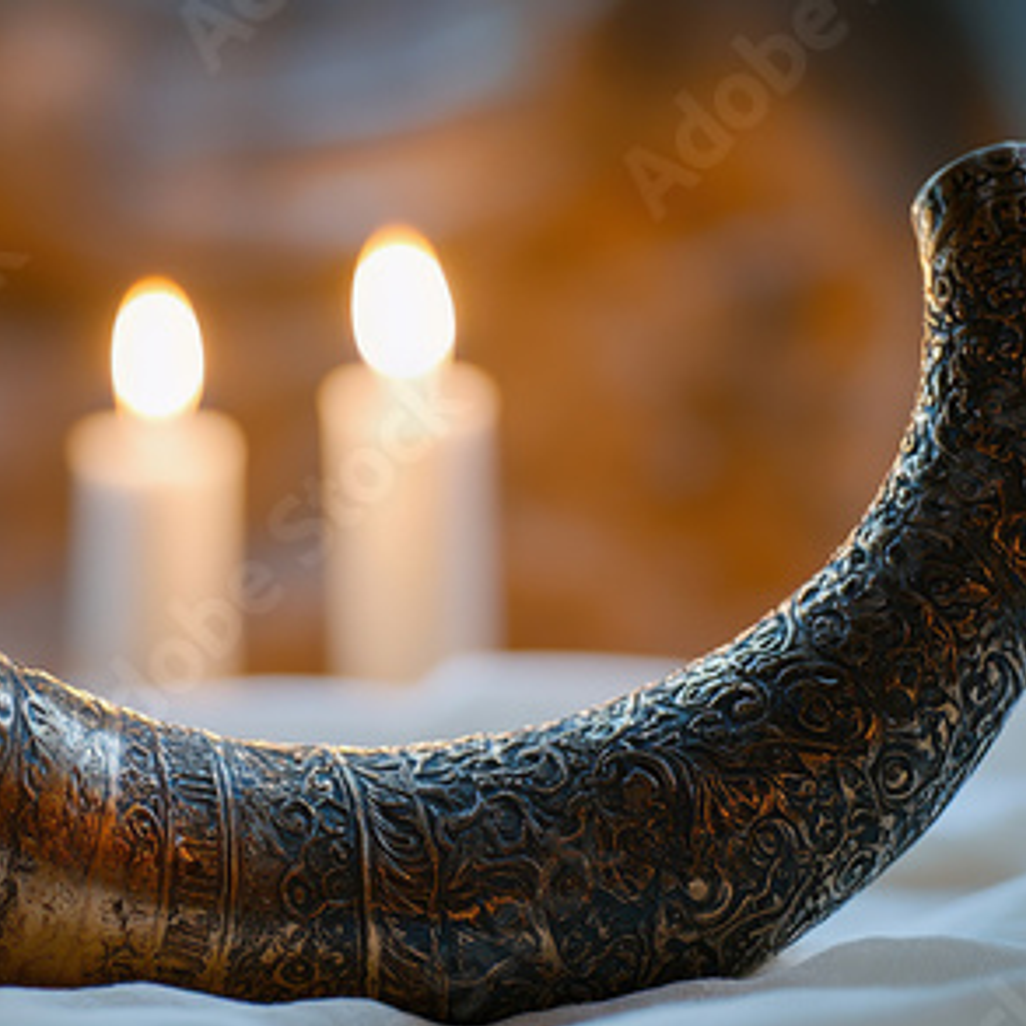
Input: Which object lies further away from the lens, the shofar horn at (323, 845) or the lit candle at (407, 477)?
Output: the lit candle
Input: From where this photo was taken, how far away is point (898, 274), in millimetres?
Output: around 1083 millimetres
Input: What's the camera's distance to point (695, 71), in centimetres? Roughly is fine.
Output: around 109 centimetres
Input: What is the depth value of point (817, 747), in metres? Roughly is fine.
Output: around 0.51 metres
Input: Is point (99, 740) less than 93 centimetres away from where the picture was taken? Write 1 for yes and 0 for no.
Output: 1
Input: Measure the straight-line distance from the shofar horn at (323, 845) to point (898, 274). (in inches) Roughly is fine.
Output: around 25 inches
